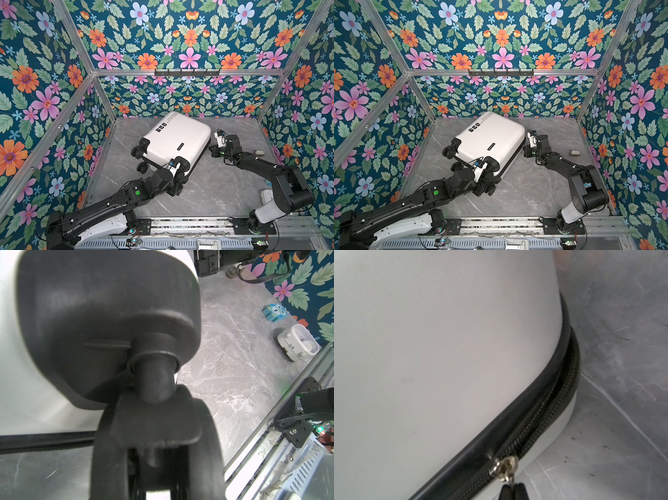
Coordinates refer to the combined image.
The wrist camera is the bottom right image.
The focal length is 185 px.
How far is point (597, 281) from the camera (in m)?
0.239
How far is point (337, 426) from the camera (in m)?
0.050
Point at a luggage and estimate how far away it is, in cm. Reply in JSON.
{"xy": [378, 357], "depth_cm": 4.7}
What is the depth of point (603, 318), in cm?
21.8
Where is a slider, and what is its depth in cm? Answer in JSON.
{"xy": [505, 467], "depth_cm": 8.5}
